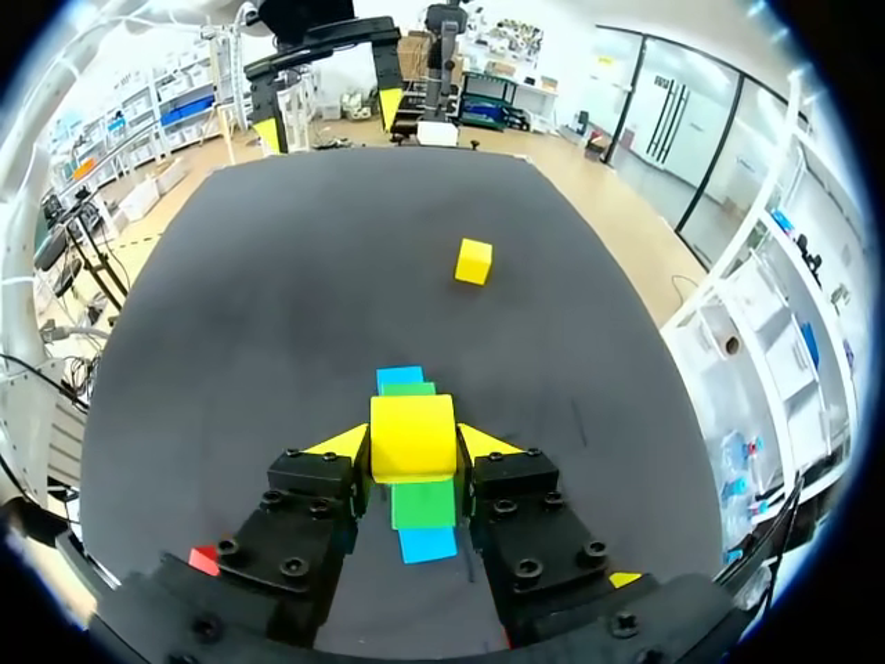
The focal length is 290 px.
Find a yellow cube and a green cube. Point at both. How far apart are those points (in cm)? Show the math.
Yellow cube: pixel (474, 256), depth ≈ 27.0 cm
Green cube: pixel (422, 504), depth ≈ 11.8 cm
Gap in the image plane ≈ 15.6 cm
Depth gap = 27.0 - 11.8 = 15.2 cm
Straight-line distance = √(gap in the image plane² + depth gap²) = √(15.6² + 15.2²) = 21.8 cm
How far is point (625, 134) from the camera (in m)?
3.04
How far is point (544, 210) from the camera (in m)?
0.41
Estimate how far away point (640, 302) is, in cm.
31.0
